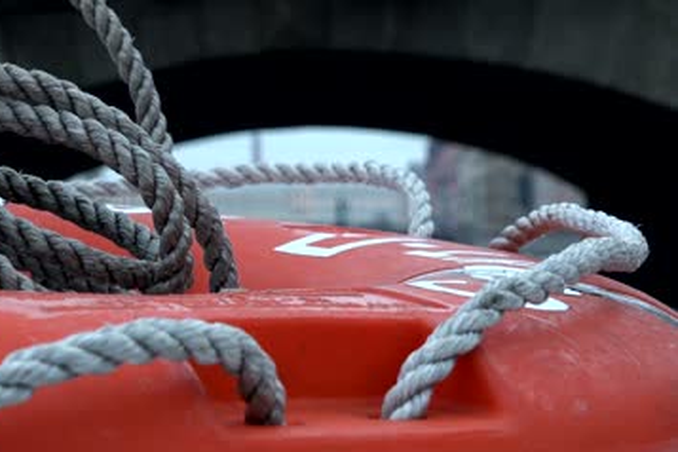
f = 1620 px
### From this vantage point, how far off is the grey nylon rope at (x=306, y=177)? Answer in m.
0.82 m.

